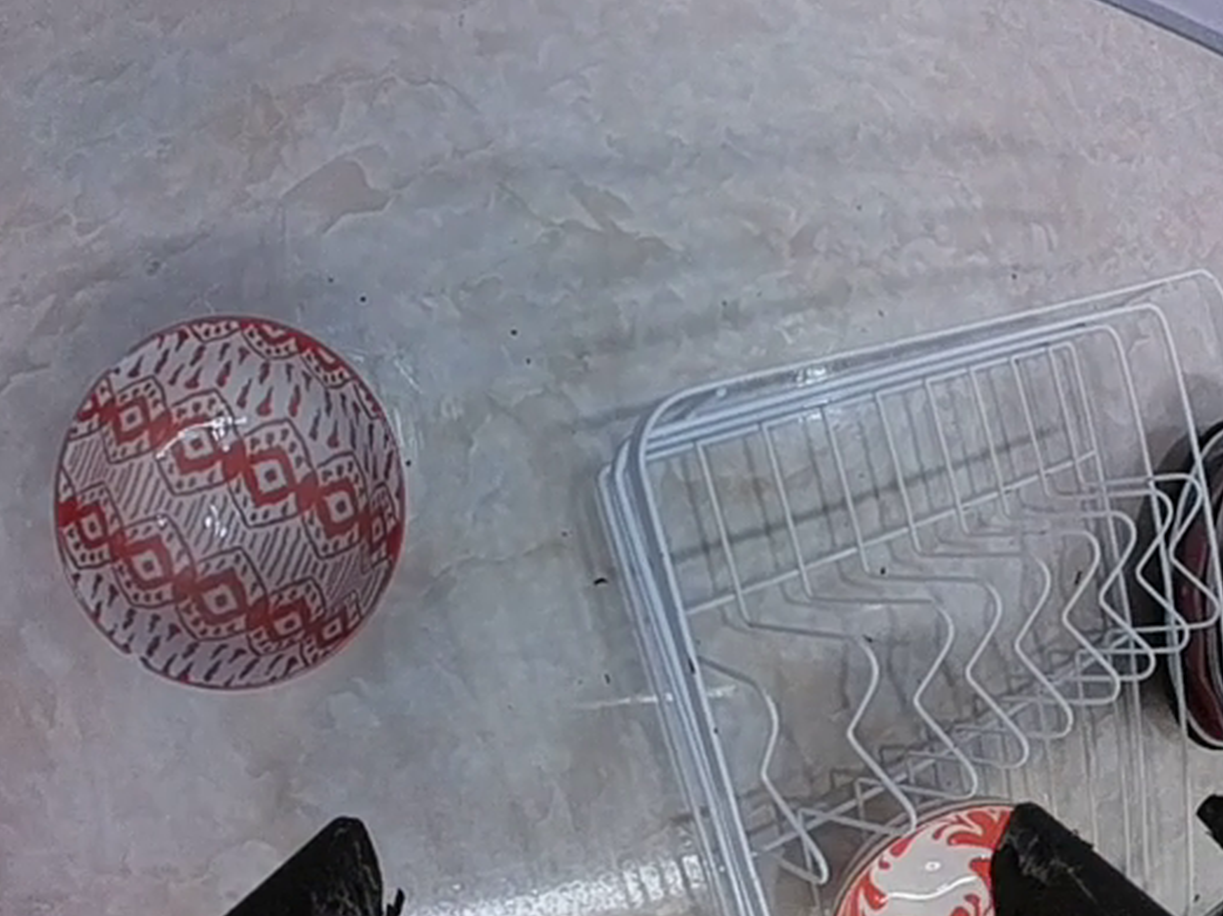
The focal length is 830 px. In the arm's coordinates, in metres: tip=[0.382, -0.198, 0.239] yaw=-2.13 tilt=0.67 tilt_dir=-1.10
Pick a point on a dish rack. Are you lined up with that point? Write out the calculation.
Dish rack: pixel (893, 554)
Where the gripper would land if it went straight down: (455, 647)
Gap right in the image ≈ 0.202 m
Gap up in the image ≈ 0.032 m
Image right, in the arm's axes = (cos(yaw), sin(yaw)) = (cos(-2.13), sin(-2.13)) = (-0.531, -0.848)
Image up, in the arm's axes = (-sin(yaw), cos(yaw)) = (0.848, -0.531)
Move = gap right * image right + gap up * image up = 0.202 * (-0.531, -0.848) + 0.032 * (0.848, -0.531) = (-0.080, -0.188) m
Goal = tip + move = (0.382, -0.198) + (-0.080, -0.188) = (0.302, -0.386) m
Distance to move = sqrt((-0.080)^2 + (-0.188)^2) = 0.204 m
Lined up (within 0.02 m)? 0.204 >= 0.02, so no
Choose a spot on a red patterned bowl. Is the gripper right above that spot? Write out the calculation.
Red patterned bowl: pixel (228, 495)
Where the gripper would land if it went straight down: (455, 647)
Gap right in the image ≈ -0.077 m
Gap up in the image ≈ 0.053 m
Image right, in the arm's axes = (cos(yaw), sin(yaw)) = (cos(-2.13), sin(-2.13)) = (-0.531, -0.848)
Image up, in the arm's axes = (-sin(yaw), cos(yaw)) = (0.848, -0.531)
Move = gap right * image right + gap up * image up = -0.077 * (-0.531, -0.848) + 0.053 * (0.848, -0.531) = (0.086, 0.037) m
Goal = tip + move = (0.382, -0.198) + (0.086, 0.037) = (0.468, -0.161) m
Distance to move = sqrt(0.086^2 + 0.037^2) = 0.094 m
Lined up (within 0.02 m)? 0.094 >= 0.02, so no
